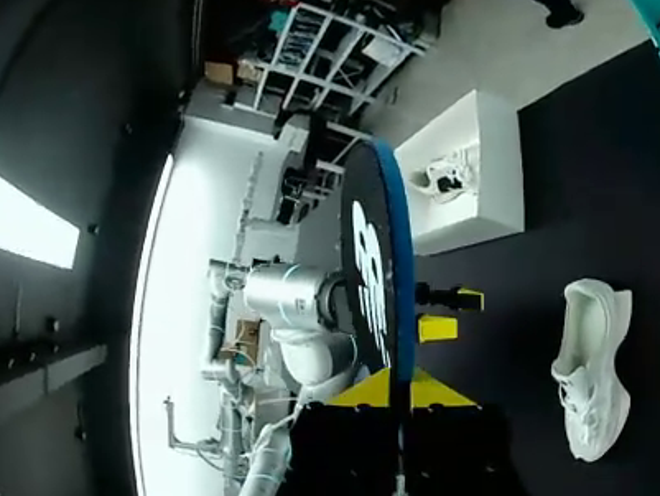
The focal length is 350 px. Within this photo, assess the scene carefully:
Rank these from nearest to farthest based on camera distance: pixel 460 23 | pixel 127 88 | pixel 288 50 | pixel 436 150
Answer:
pixel 436 150 → pixel 460 23 → pixel 288 50 → pixel 127 88

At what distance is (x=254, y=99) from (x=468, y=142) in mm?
4736

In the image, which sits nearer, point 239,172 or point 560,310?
point 560,310

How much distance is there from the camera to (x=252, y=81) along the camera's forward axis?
4670 millimetres

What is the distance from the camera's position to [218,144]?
490.2 centimetres

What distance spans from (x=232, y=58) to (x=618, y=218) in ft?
15.97

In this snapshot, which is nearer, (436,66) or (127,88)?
(436,66)

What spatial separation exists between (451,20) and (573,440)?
3468 mm

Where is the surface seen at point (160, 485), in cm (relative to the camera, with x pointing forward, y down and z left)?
(389.5, 351.1, 281.4)

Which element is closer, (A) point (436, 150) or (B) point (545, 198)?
(B) point (545, 198)

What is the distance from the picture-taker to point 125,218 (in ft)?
14.09

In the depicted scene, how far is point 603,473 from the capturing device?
33.2 cm

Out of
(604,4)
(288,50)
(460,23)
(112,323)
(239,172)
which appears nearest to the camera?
(604,4)

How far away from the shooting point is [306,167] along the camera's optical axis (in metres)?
3.68

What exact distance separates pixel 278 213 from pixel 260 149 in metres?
1.40

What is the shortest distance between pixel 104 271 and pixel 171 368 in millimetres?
1632

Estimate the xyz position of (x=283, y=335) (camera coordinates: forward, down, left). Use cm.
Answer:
(53.2, 13.6, 7.6)

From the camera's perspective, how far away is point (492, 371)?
2.108 ft

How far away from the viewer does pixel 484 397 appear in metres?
0.65

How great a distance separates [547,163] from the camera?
0.59 meters

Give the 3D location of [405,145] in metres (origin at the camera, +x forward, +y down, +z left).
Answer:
(0.934, -0.291, -0.208)

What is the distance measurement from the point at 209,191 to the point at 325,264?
343.8cm

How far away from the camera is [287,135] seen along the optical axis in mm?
3754
